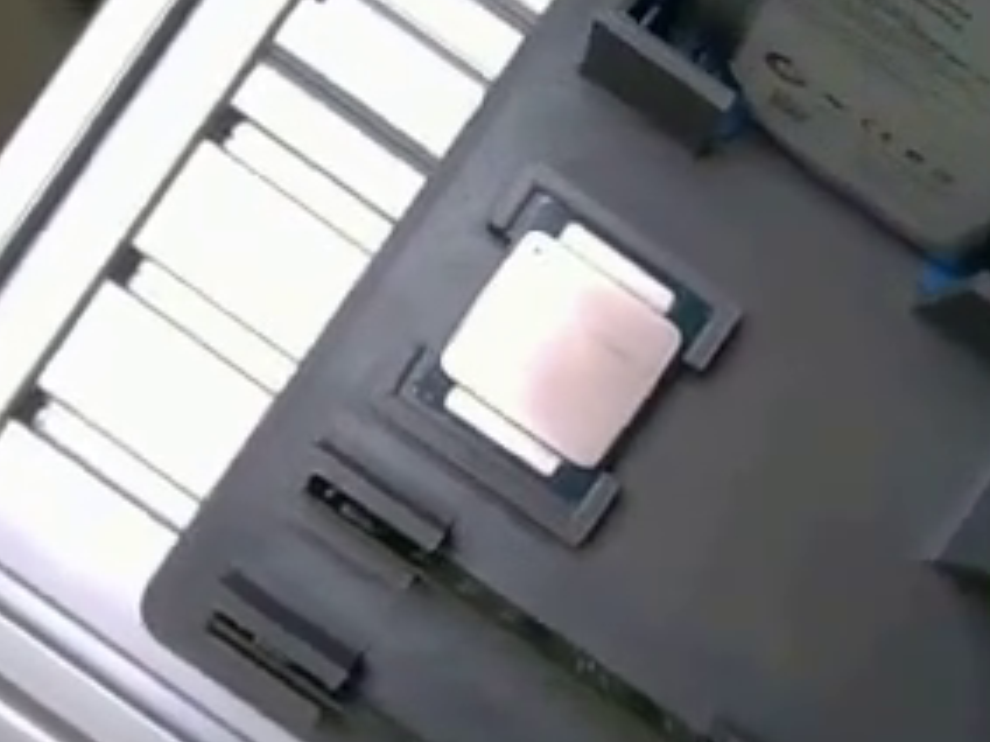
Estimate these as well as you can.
(1) Work out how far the square processor is from the camera's viewpoint. Give it in cm. A rough figure will do. Tell me briefly.
Solution: Estimated at 30 centimetres.
(2) Exceeds 9 centimetres in width: the square processor? Write 1 for yes and 0 for no.
Solution: 0
